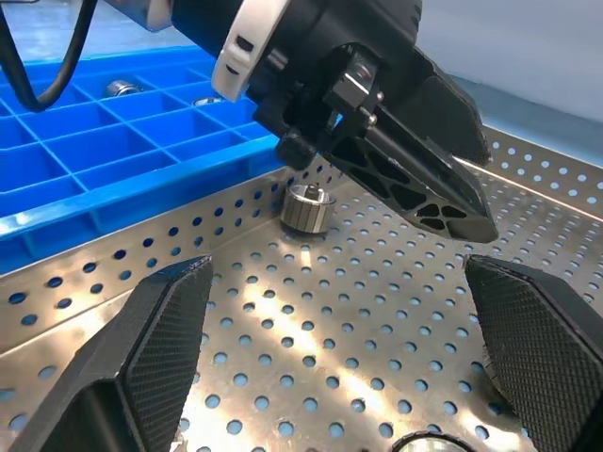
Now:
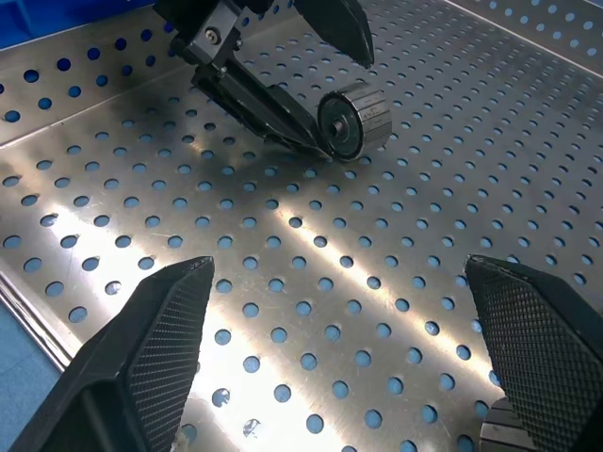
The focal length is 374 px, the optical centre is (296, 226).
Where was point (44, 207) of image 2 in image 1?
hidden
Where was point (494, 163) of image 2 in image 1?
hidden
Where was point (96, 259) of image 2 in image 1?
hidden
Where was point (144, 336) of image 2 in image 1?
on the gripper
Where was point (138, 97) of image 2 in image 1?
hidden
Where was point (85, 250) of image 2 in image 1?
hidden
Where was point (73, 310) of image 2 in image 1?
out of view
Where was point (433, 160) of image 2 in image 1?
hidden
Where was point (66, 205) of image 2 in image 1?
hidden
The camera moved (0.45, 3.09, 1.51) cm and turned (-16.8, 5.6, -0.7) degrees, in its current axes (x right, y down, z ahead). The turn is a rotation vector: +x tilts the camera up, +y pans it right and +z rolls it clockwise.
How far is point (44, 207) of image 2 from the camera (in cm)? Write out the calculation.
Match in image 1: hidden, so can't triangulate
Estimated depth ≈ 17.9 cm
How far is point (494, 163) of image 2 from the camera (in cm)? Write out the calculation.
Match in image 1: hidden, so can't triangulate
Estimated depth ≈ 25.4 cm
